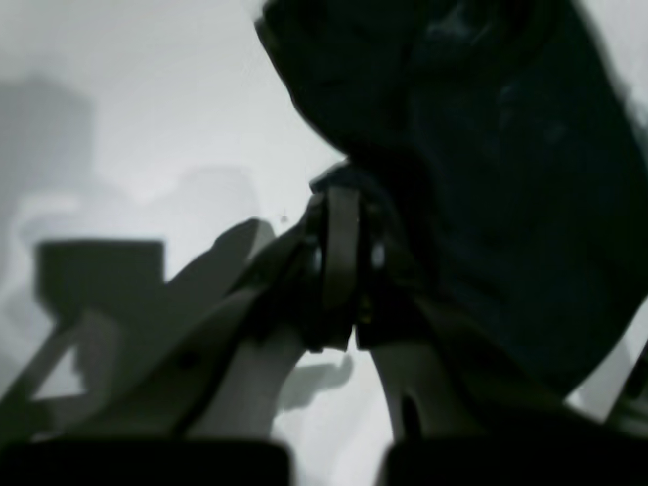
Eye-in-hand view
Please report the distance between the lens and the t-shirt located at (503, 168). Answer in cm. Number only.

25.5

Measure the straight-line distance from the spot at (134, 91) to the spot at (90, 176). Answer in cm. Number only.

4.3

Can you tell how far the spot at (31, 362) is from the camera? Answer in cm. Number only.

14.6

